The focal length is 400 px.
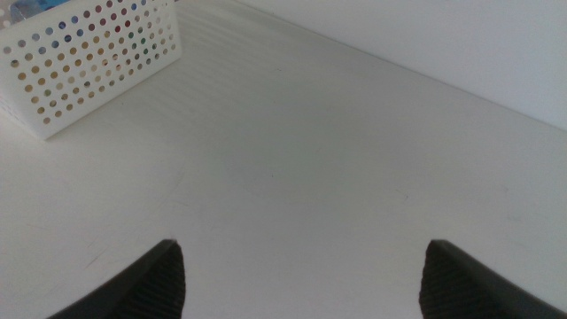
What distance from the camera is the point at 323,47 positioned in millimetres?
624

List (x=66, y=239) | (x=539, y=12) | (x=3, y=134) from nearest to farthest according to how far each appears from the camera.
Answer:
(x=66, y=239) < (x=539, y=12) < (x=3, y=134)

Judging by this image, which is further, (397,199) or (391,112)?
(391,112)

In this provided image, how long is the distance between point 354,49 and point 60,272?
48.6 centimetres

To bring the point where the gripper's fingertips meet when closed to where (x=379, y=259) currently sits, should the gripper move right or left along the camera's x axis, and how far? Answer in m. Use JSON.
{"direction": "right", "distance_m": 0.082}

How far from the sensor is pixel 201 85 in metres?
0.56

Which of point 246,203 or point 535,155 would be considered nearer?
point 246,203

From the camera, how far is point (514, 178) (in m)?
0.43

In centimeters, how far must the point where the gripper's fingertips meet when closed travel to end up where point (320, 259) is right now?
26.1

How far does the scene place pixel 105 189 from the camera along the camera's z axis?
1.431 ft

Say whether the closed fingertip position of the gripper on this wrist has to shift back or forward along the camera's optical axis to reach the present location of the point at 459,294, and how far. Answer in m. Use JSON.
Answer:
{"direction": "back", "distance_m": 0.023}

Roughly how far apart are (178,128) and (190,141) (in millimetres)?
30

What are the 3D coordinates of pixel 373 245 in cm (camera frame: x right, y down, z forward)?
(8.5, 8.2, 38.0)

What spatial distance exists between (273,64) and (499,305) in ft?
1.79

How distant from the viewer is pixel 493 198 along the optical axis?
0.42 m

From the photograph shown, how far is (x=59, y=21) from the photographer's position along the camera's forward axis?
0.43 m

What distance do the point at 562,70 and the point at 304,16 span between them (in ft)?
1.24

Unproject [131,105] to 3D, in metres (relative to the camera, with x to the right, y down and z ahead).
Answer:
(-0.203, -0.070, 0.537)

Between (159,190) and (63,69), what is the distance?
0.18m

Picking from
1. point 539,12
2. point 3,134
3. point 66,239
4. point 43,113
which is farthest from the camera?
point 3,134

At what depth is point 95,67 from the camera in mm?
499

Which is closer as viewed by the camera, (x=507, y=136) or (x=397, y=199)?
(x=397, y=199)

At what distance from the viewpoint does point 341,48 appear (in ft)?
2.04

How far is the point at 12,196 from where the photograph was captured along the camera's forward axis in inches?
16.94

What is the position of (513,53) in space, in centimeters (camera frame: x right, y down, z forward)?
(27.1, -12.4, 47.6)

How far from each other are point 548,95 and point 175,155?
1.458 feet

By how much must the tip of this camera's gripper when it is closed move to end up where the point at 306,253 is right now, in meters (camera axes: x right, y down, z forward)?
(0.014, 0.057, 0.257)
